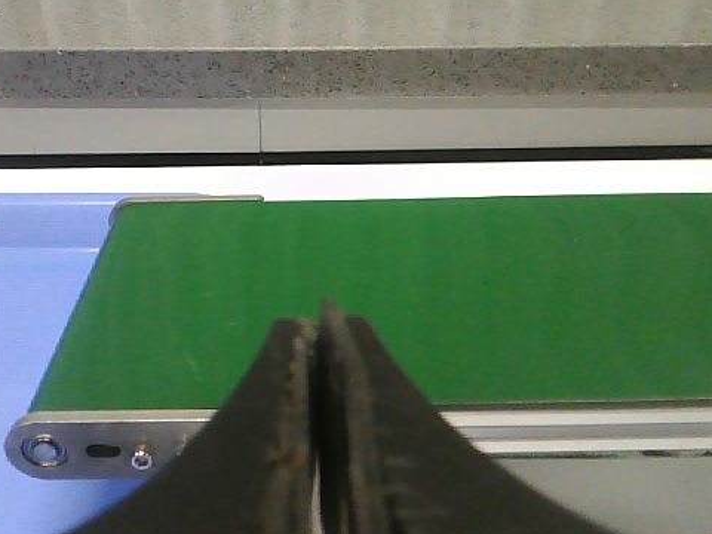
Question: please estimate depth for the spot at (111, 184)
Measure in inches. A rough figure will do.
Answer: 21

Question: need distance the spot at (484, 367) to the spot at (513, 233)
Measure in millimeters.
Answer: 100

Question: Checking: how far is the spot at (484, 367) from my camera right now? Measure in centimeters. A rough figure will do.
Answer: 29

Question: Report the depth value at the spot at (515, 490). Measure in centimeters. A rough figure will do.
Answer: 7

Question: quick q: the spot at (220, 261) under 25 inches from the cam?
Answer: yes

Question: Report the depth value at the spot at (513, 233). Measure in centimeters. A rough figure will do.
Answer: 36

